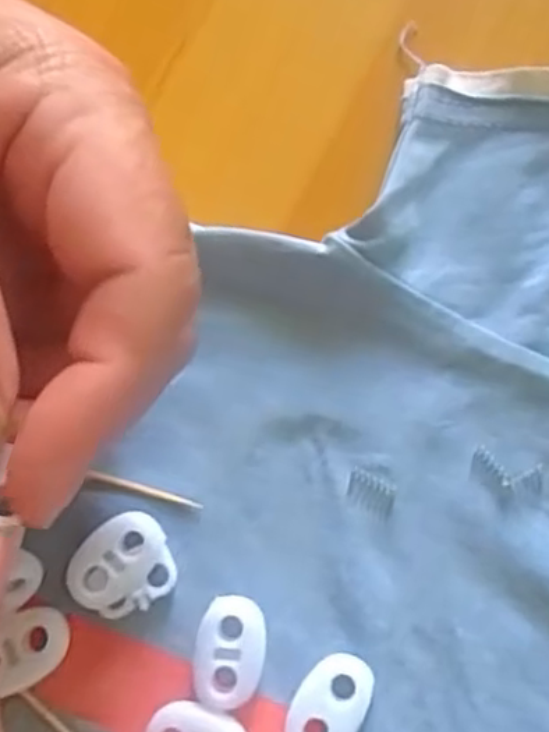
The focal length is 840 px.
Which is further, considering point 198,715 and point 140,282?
point 198,715

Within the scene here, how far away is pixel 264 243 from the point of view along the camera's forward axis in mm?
203

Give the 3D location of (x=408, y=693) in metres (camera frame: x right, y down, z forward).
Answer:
(0.031, 0.072, 0.195)

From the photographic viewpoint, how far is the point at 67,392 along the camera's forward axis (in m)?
0.14

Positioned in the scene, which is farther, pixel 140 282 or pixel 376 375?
pixel 376 375

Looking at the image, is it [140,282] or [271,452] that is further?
[271,452]

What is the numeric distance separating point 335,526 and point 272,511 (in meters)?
0.01

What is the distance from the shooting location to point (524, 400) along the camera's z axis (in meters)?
0.20

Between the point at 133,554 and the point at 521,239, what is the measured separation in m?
0.12

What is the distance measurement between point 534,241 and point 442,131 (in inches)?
1.45

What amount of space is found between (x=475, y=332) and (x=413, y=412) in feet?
0.08

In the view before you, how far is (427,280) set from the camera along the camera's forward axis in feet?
0.67

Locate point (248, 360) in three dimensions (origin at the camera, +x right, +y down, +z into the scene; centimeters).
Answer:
(-0.5, -0.2, 21.0)

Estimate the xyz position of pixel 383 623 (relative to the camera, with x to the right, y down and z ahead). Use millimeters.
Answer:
(26, 57, 197)

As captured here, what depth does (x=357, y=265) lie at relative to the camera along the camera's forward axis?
200mm

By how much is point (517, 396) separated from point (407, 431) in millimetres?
28

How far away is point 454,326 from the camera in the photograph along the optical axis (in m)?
0.20

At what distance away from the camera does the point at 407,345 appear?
20.4 centimetres

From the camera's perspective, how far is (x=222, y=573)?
0.20 m

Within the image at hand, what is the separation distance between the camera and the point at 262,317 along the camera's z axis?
0.21 meters

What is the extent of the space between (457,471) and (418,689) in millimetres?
48
